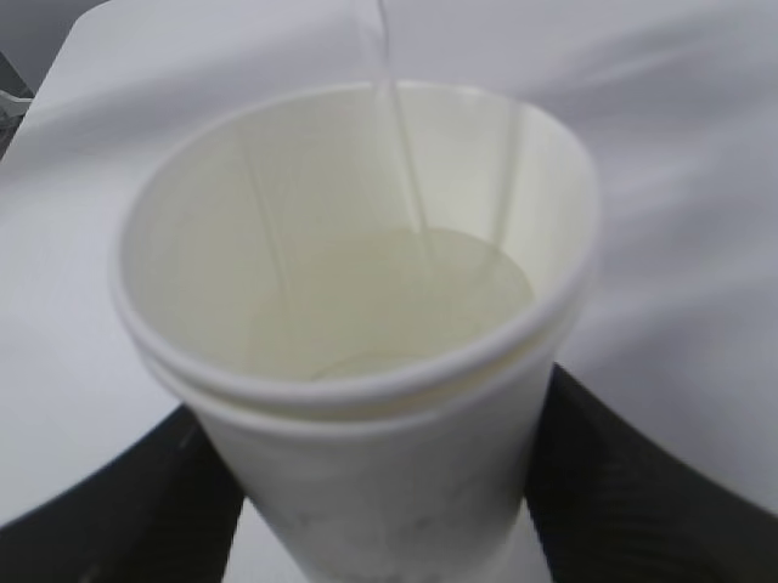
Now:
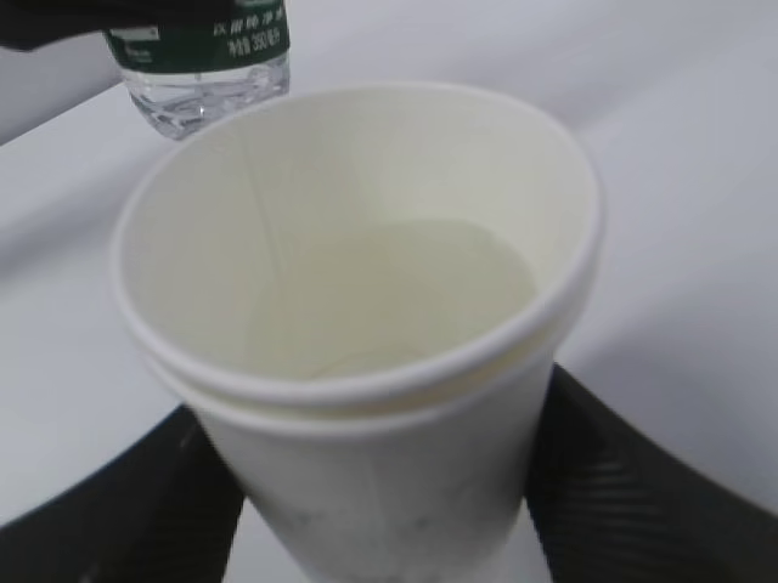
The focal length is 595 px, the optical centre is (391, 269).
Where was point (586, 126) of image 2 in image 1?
out of view
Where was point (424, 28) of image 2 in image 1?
out of view
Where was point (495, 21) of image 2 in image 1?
out of view
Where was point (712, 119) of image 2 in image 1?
out of view
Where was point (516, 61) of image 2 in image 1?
out of view
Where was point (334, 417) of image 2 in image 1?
moved
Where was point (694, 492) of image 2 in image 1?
on the gripper
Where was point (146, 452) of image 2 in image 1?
on the gripper
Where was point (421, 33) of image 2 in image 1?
out of view
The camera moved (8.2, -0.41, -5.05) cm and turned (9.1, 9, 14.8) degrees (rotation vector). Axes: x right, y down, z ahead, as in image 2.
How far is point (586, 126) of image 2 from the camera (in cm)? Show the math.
Match in image 1: out of view, so can't triangulate
Depth: about 30.9 cm
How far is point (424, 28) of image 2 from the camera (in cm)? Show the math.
Match in image 1: out of view, so can't triangulate
Depth: about 48.3 cm
